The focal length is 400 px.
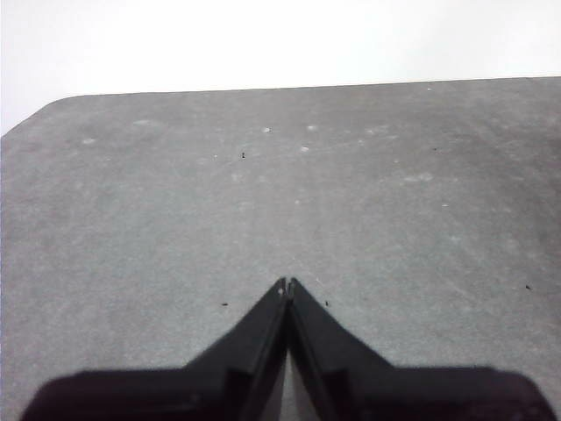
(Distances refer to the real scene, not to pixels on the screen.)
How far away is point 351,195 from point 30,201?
0.332 meters

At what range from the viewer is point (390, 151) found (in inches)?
19.09

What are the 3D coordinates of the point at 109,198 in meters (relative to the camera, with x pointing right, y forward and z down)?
(-0.184, 0.414, -0.013)

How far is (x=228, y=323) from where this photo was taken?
27.1 centimetres

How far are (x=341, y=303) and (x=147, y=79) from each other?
22.96 inches

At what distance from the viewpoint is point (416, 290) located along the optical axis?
290mm

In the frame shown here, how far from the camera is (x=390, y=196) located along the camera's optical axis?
39.7cm

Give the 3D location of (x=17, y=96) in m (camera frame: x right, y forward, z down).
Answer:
(-0.476, 0.706, -0.202)

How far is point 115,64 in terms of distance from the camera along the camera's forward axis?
0.683 meters

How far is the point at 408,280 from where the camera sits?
0.981 ft

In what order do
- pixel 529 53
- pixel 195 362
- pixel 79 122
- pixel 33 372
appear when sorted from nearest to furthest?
pixel 195 362 < pixel 33 372 < pixel 79 122 < pixel 529 53

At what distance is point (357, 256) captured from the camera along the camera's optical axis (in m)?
0.323

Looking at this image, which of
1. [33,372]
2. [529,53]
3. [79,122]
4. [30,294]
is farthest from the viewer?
[529,53]

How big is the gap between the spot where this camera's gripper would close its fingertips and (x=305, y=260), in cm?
19.0

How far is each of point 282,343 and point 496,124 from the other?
0.535m

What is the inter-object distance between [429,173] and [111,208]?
33.3 cm

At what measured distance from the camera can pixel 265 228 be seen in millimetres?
360

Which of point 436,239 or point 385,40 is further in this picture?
point 385,40

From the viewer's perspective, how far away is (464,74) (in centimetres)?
70.8

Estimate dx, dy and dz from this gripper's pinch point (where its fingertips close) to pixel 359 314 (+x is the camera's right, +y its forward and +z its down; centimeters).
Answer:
(5.0, 14.0, 4.4)

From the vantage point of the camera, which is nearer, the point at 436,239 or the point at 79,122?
the point at 436,239

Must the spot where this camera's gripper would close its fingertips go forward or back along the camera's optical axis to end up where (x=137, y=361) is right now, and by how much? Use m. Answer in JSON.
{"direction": "forward", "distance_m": 0.115}

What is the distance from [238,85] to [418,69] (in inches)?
12.49

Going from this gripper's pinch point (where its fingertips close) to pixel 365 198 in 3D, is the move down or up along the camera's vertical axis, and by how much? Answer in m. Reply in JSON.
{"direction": "up", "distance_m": 0.039}

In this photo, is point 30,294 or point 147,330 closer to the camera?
point 147,330

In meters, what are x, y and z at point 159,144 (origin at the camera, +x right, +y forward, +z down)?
(-0.169, 0.526, -0.088)

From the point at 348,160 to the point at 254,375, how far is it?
0.412 m
